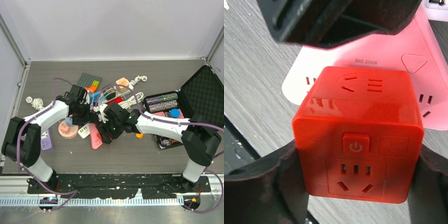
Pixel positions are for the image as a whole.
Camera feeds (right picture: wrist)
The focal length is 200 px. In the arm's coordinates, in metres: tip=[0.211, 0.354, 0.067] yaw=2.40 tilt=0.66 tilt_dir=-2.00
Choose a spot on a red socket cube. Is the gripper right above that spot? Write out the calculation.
Red socket cube: at (360, 136)
Spot straight below the gripper: (372, 115)
Error right in the picture ≈ 0.014 m (measured in the arm's xy plane; from this camera angle, the point appears left of the landing spot)
Error up in the picture ≈ 0.022 m (measured in the arm's xy plane; from this camera angle, the point appears below the landing spot)
Picture right, in the arm's axes = (cos(yaw), sin(yaw)) = (cos(2.40), sin(2.40)) = (-0.737, 0.675)
Picture up, in the arm's axes = (-sin(yaw), cos(yaw)) = (-0.675, -0.737)
Move = error right · picture right + error up · picture up = 0.014 · (-0.737, 0.675) + 0.022 · (-0.675, -0.737) = (-0.025, -0.007) m
New position = tip + move = (0.211, 0.354) + (-0.025, -0.007) = (0.186, 0.347) m
Distance to move = √((-0.025)² + (-0.007)²) = 0.026 m
Lined up (within 0.02 m)? 0.026 ≥ 0.02, so no
